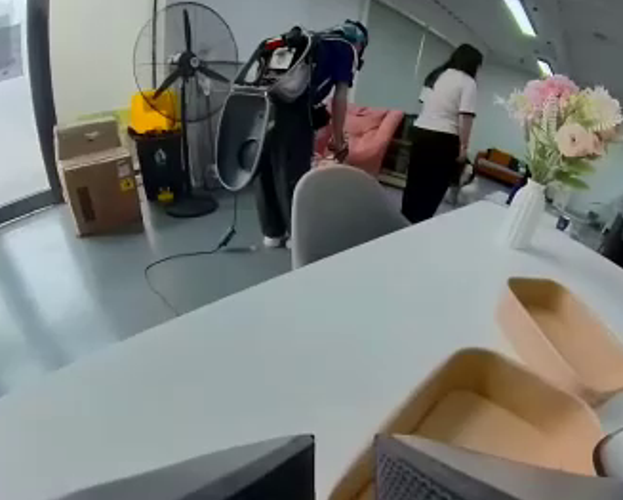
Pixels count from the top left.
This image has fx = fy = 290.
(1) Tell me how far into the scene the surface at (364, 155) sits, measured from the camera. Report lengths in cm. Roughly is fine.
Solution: Around 179 cm.
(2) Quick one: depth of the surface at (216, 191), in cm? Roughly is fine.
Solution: Estimated at 264 cm.
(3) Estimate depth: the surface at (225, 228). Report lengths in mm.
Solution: 2114 mm.
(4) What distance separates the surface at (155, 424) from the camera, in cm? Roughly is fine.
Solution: Roughly 18 cm from the viewpoint.
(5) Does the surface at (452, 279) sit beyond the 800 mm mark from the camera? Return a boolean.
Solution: false
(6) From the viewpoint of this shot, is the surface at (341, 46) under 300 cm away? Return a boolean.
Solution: true
